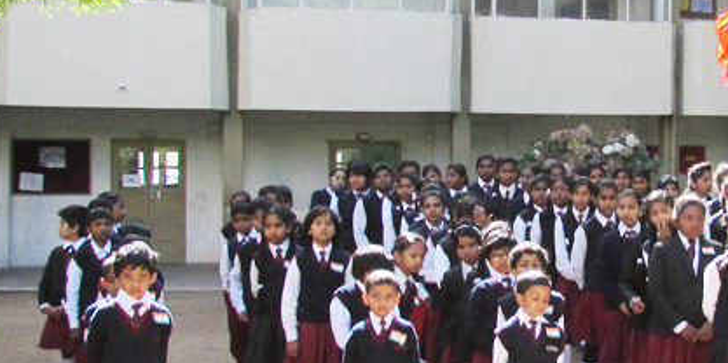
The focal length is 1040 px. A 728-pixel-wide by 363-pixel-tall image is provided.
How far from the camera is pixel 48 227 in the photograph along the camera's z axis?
18406 mm

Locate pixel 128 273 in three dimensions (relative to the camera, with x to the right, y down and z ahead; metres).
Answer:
(-1.17, 0.46, 5.52)

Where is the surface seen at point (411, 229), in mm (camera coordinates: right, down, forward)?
(432, 423, 9306)

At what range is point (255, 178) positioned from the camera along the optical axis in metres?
18.4

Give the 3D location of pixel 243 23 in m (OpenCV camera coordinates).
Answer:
(-1.86, -2.49, 16.62)

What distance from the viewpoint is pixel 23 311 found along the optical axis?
14160 mm

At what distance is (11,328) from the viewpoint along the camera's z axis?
12.7 m

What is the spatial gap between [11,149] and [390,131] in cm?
630

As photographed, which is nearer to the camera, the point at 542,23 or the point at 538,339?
the point at 538,339

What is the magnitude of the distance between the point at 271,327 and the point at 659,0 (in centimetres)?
1187

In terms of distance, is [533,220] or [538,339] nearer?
[538,339]

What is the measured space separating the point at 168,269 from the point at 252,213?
9.38 metres

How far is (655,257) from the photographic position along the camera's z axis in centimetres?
647

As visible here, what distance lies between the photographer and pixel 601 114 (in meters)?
17.0

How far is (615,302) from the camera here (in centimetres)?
755

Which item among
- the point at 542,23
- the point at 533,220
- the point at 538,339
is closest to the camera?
the point at 538,339

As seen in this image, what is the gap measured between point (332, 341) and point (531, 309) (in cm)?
172

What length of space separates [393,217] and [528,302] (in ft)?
16.3

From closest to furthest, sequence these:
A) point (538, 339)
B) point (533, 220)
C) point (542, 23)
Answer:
point (538, 339), point (533, 220), point (542, 23)

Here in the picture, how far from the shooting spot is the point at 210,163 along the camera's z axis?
60.8ft

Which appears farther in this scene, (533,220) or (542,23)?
(542,23)

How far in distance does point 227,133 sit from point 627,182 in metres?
8.94

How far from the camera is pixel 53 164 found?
18396 millimetres
